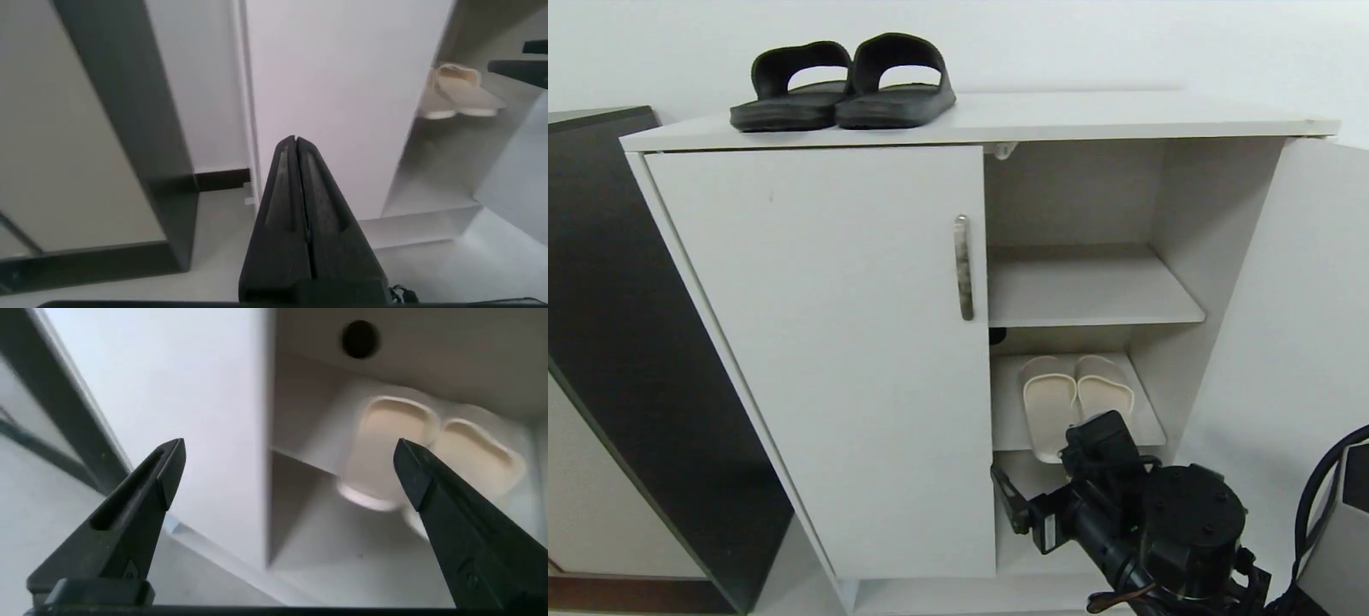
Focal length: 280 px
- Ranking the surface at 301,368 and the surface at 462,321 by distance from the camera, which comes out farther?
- The surface at 301,368
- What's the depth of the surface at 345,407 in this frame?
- 37.0 centimetres
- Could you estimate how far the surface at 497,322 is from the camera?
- 30.4 centimetres
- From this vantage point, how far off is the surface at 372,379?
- 40.4 centimetres
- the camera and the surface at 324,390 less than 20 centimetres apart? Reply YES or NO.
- NO
